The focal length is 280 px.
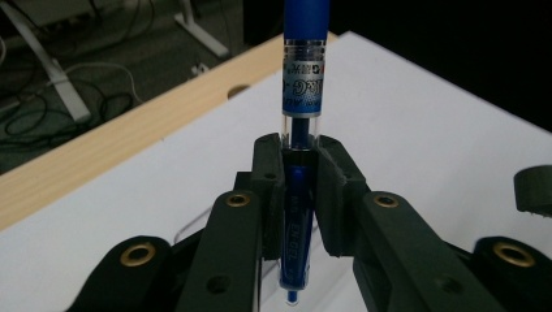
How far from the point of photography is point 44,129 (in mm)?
1211

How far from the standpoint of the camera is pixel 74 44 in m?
1.574

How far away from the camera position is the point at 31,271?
0.888ft

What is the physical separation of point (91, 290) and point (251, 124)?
1.129 ft

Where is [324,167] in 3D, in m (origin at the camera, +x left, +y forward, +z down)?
(-0.017, 0.096, 0.004)

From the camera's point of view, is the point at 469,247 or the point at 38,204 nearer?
the point at 469,247

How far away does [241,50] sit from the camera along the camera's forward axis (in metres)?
1.599

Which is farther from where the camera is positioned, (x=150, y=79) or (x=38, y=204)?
(x=150, y=79)

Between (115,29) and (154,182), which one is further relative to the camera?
(115,29)

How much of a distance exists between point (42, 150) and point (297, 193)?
1.428 metres

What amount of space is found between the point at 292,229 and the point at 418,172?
0.957 ft

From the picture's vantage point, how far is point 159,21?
5.728 feet

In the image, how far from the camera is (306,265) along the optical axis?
0.122m

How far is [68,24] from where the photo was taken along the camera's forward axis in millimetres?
1652

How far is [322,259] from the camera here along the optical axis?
284mm

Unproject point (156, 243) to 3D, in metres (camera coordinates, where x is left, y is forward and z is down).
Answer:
(0.026, 0.062, 0.019)

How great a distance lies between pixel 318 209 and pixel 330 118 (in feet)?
1.019

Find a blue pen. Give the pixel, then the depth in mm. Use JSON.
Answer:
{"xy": [300, 98], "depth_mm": 97}
